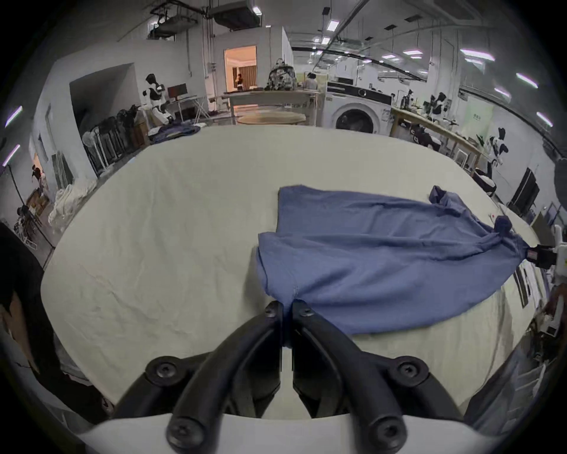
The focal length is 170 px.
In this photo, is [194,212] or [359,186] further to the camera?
[359,186]

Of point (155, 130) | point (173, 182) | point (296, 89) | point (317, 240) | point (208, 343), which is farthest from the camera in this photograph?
point (155, 130)

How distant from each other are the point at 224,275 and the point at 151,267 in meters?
0.141

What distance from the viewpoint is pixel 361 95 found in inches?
38.75

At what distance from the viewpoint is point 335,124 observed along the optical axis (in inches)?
48.56

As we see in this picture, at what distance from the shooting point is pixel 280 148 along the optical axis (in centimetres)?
54.7

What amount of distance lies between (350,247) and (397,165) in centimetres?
49.7

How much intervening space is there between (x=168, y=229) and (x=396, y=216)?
474 mm

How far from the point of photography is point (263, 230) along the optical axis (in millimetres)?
294

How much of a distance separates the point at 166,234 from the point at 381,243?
15.67 inches

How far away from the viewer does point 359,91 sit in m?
0.965

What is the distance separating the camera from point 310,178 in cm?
41.7

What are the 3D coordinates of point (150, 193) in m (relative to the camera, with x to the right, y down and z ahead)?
(-0.370, -0.095, 0.365)

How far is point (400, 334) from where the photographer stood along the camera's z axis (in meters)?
0.149

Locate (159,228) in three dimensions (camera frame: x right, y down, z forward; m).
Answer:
(-0.255, 0.003, 0.285)

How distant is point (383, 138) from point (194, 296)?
1099mm

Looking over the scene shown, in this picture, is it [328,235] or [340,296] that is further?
[328,235]

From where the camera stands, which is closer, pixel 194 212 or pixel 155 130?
pixel 194 212

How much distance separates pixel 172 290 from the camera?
0.209m

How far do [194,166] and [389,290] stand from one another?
22.09 inches

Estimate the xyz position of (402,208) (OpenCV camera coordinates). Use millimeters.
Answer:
(280, -44, 331)

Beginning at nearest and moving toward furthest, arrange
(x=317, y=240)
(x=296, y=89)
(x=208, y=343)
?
1. (x=208, y=343)
2. (x=317, y=240)
3. (x=296, y=89)

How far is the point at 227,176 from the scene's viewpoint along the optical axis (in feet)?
1.340
